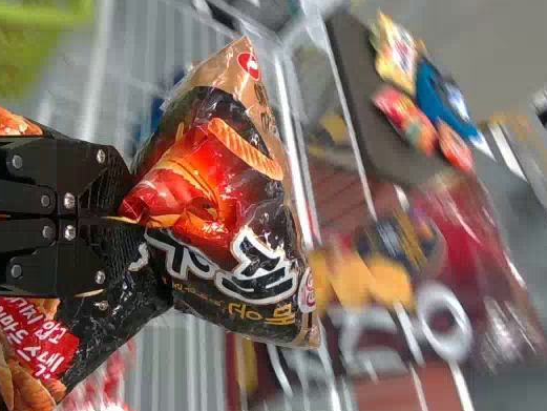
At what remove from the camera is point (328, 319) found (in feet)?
1.040

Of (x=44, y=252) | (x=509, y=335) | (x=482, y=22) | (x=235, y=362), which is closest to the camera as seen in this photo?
(x=44, y=252)

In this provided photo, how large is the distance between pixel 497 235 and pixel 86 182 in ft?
0.994

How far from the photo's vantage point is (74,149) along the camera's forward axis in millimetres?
132

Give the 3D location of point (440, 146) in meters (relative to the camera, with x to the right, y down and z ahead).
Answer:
(0.559, -0.197, 1.380)

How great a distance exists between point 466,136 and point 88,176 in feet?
5.373

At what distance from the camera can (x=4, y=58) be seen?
425 millimetres

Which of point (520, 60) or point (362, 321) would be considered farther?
point (520, 60)

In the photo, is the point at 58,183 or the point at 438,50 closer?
the point at 58,183

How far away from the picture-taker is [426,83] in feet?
4.957

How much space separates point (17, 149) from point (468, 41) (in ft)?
6.649

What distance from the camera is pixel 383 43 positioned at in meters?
1.417

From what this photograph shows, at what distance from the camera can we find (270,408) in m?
0.324

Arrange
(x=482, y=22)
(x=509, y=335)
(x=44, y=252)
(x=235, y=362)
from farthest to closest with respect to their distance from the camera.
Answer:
(x=482, y=22)
(x=235, y=362)
(x=509, y=335)
(x=44, y=252)

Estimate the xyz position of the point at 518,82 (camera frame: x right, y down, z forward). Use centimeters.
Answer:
(113.5, -57.2, 190.0)

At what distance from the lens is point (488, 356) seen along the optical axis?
0.964 feet

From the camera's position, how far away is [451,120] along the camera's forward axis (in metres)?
1.495

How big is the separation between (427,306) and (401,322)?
0.023m

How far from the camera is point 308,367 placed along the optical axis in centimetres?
31.1

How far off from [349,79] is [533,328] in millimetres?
1067

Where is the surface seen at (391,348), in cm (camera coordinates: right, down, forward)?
(8.6, 10.5, 30.0)

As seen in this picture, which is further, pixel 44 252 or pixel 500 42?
pixel 500 42
